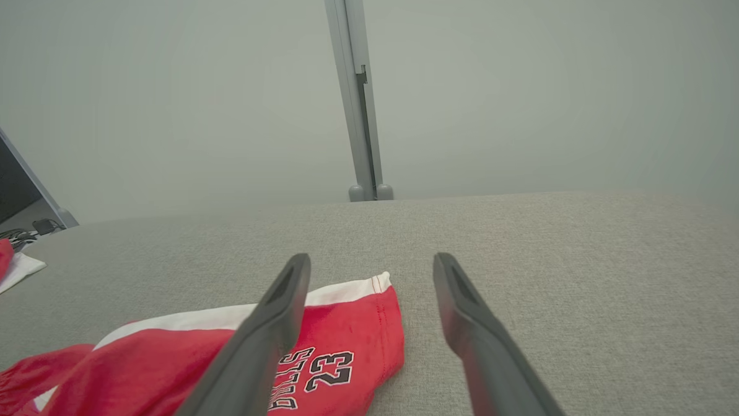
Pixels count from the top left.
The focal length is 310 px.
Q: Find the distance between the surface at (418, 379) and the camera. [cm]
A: 19.8 cm or so.
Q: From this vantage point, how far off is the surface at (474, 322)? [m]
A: About 0.076 m from the camera.
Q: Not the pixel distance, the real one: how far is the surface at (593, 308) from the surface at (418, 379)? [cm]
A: Approximately 15.0 cm.
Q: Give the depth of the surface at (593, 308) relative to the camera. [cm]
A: Close to 23.1 cm.
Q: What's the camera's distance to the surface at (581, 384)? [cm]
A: Looks like 18.2 cm.
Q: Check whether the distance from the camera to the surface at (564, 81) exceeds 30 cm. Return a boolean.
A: true
